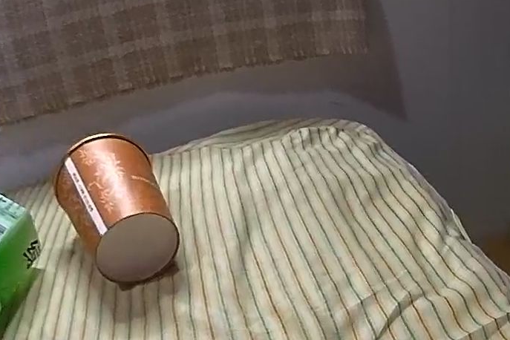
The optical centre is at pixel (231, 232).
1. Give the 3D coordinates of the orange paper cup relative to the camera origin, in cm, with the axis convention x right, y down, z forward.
[-5.9, -1.2, 24.7]
